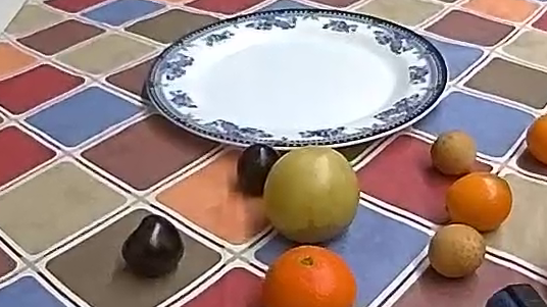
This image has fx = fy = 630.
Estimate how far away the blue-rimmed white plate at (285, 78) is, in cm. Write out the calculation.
Actual size: about 21.5 cm
Edges: (150, 78), (447, 78)
Apparent size = 447 - 150 = 297 px
Distance = focal length * actual size / apparent size = 630 * 21.5 / 297 = 45.6 cm
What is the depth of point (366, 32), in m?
0.51
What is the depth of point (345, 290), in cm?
25.4
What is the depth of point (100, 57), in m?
0.53
